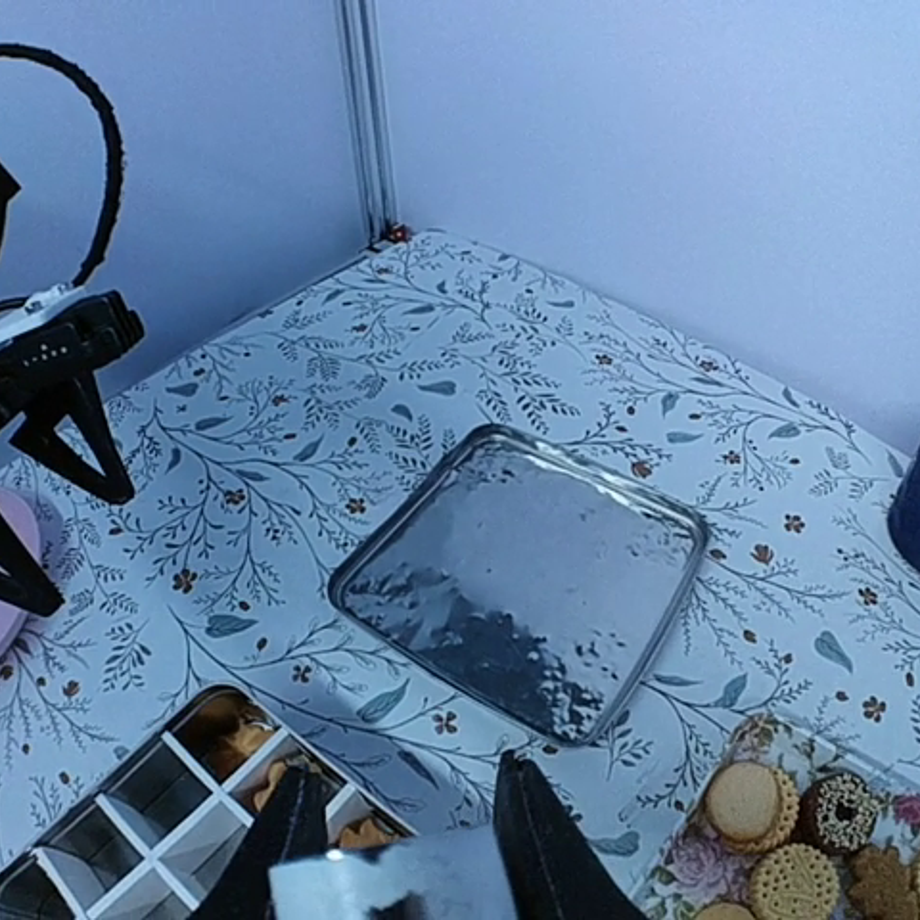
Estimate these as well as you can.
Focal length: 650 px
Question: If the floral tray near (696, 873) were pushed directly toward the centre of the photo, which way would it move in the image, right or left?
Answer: left

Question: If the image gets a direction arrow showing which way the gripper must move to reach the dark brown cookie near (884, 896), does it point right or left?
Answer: right

